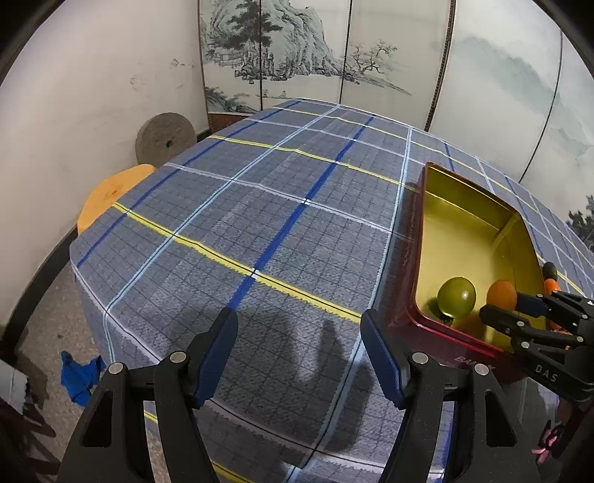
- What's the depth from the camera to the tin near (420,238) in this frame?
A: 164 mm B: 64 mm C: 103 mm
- A
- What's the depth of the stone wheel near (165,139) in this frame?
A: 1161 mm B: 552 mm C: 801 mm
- A
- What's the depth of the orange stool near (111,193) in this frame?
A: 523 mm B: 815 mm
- A
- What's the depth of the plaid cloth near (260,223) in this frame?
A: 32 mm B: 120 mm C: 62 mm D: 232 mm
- D
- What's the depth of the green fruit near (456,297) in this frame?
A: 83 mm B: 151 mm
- B
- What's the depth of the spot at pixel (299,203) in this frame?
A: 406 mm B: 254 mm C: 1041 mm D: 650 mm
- B
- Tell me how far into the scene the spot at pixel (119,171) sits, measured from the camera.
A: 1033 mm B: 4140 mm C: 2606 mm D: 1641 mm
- A
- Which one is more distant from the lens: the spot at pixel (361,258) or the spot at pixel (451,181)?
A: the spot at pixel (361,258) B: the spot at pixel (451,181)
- B
